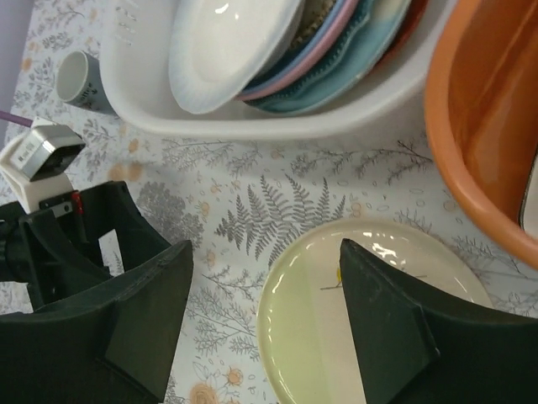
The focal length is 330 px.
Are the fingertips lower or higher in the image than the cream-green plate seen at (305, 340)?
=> higher
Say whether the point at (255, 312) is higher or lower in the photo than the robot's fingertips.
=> lower
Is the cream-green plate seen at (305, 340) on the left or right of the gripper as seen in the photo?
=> right
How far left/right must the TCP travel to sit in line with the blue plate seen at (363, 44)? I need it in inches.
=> right: 3 inches
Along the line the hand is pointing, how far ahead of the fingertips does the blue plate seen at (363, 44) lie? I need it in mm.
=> 174 millimeters
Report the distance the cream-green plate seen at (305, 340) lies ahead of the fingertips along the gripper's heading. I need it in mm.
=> 25 millimeters
